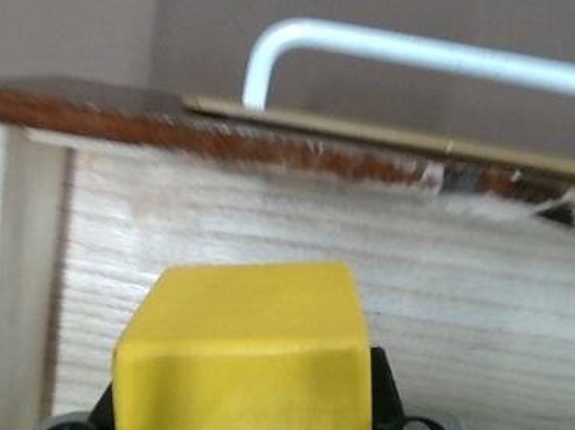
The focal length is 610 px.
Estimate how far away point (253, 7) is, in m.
0.33
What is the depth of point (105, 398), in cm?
12.9
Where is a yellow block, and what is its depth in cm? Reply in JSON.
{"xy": [242, 404], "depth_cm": 11.8}
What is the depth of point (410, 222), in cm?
24.1
